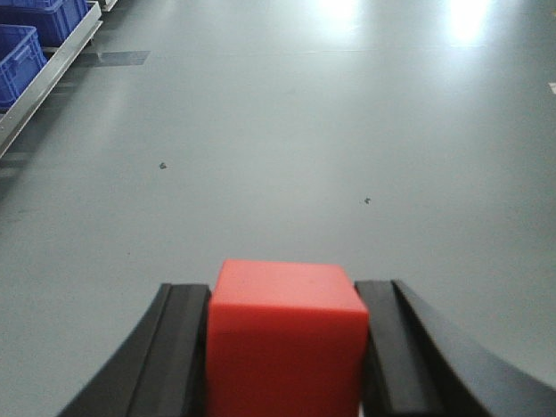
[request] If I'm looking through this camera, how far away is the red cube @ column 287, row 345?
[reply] about 3.6 in
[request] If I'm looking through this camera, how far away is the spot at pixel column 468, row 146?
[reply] about 61.0 in
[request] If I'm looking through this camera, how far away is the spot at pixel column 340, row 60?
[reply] about 78.8 in
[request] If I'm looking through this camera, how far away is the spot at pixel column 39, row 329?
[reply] about 50.4 in
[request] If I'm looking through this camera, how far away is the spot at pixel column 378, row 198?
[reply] about 57.0 in
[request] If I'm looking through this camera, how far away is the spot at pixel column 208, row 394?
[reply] about 3.8 in
